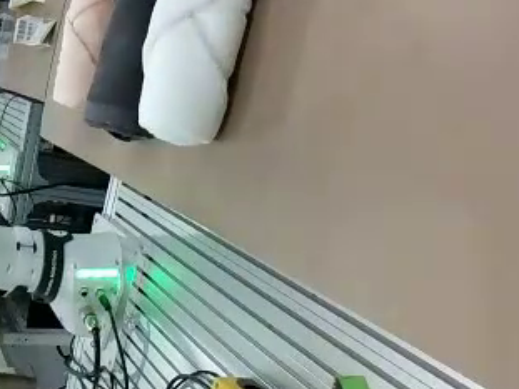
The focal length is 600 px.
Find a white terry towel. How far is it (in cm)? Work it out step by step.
Pixel: (197, 25)
Edges: (153, 14), (242, 36)
Span in the image = √((242 − 153)² + (36 − 14)²) = 92 px
True span ≈ 8.3 cm
Distance = focal length × true span / span in the image = 600 × 8.3 / 92 = 54.1 cm
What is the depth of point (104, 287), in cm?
105.6
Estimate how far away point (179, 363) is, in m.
0.89
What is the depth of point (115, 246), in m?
1.09
